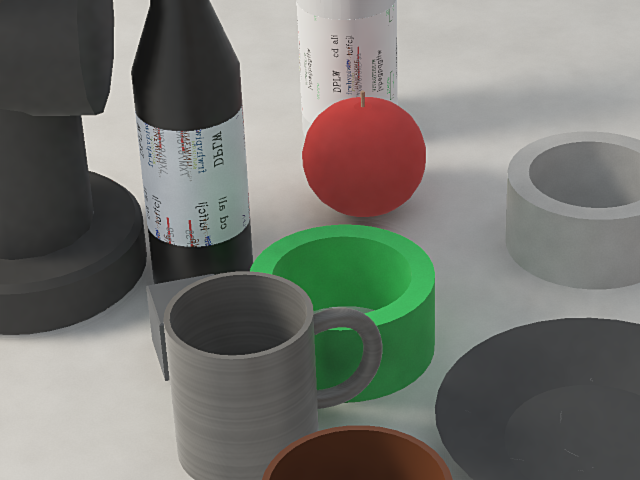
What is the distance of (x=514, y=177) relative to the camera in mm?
981

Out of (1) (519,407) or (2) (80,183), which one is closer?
(1) (519,407)

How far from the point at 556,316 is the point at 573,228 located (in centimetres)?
5.1

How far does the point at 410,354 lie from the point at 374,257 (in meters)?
0.073

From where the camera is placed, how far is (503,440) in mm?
850

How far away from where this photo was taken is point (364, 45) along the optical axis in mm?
1067

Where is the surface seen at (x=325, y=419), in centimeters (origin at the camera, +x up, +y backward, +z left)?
(-9.4, -87.5, -0.3)

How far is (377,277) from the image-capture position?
0.942 meters

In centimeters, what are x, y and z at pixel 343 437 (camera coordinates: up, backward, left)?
(-8.4, -70.7, -1.0)

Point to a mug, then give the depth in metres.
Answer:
[254,389], 0.794 metres

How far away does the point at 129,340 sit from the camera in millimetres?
940

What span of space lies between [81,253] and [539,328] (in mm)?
263

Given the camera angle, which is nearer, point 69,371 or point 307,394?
point 307,394

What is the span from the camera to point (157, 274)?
972 mm

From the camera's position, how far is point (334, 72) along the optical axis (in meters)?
1.077

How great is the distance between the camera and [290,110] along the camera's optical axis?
1158mm

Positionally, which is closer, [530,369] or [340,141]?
[530,369]

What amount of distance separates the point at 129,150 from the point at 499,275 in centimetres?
28.3
